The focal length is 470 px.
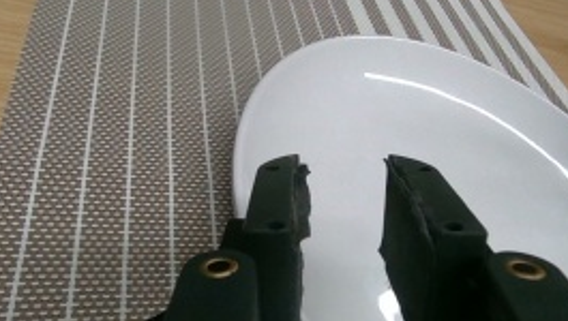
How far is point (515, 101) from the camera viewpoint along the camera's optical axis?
0.23m

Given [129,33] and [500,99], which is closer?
[129,33]

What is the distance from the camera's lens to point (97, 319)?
0.12 m

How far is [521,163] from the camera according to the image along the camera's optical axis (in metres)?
0.21

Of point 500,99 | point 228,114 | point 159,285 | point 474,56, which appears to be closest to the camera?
point 159,285

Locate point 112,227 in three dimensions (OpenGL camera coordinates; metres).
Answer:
(-0.049, -0.020, -0.136)

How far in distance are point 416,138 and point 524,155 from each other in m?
0.06

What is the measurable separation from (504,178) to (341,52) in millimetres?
89

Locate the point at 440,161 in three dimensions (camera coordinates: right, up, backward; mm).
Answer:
(66, 0, -195)

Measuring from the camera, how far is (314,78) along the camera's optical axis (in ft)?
0.62

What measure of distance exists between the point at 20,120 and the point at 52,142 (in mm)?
13

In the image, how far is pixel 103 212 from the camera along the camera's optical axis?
138mm

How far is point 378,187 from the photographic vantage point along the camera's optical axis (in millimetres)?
174

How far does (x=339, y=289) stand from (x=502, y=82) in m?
0.16

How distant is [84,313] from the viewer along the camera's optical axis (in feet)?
0.39

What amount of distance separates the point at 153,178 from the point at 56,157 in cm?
2.9

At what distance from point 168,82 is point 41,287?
0.296 ft

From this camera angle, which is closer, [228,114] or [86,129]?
[86,129]

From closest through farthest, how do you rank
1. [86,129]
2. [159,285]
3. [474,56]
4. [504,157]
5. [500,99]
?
[159,285], [86,129], [504,157], [500,99], [474,56]

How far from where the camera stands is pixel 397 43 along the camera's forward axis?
0.22 meters

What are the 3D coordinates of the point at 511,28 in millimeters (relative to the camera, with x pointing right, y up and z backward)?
(164, 95, -331)

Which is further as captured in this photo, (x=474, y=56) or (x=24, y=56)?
(x=474, y=56)

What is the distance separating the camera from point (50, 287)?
120mm
